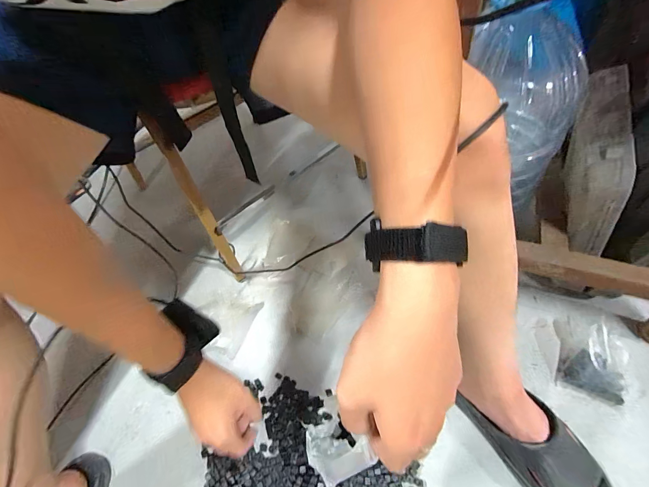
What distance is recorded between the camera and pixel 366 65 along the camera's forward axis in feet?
0.714

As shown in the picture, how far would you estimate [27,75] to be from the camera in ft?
1.021

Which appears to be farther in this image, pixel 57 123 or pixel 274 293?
pixel 274 293

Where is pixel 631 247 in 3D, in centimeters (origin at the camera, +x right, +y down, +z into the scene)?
(54.2, 0.6, 56.3)

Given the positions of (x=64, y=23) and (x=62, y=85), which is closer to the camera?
(x=64, y=23)

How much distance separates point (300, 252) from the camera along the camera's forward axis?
28.70 inches

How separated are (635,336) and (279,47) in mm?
740

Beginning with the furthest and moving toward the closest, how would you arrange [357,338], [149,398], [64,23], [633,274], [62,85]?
1. [149,398]
2. [633,274]
3. [62,85]
4. [64,23]
5. [357,338]

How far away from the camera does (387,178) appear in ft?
0.646

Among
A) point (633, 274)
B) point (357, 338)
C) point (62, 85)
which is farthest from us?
point (633, 274)

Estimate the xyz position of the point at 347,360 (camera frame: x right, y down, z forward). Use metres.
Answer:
(0.015, 0.075, 0.203)

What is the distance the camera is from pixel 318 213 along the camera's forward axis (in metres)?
0.830

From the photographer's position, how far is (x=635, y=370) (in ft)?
1.713

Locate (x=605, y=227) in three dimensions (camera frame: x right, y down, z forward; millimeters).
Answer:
(420, -24, 475)

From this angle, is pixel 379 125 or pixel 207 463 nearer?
pixel 379 125

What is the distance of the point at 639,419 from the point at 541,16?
2.037 ft

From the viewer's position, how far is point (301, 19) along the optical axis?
0.295 metres

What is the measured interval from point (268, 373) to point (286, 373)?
1.36 inches

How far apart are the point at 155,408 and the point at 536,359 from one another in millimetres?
683

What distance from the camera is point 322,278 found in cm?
69.3

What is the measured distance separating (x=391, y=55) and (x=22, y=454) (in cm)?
51.7

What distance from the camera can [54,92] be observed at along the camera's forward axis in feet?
1.101

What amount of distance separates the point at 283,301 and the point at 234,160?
0.376 meters
